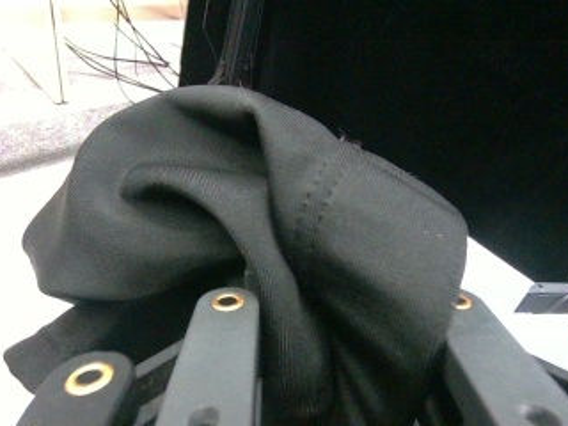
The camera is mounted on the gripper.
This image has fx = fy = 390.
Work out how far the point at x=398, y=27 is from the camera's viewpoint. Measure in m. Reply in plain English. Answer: Around 1.08 m.
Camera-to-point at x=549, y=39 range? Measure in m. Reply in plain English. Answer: 0.86 m or so.
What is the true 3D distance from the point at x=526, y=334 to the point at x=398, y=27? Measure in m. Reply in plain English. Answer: ~0.92 m
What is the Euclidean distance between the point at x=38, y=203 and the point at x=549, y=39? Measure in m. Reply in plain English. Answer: The distance is about 1.05 m.
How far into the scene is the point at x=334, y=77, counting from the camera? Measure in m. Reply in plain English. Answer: The depth is 1.28 m.
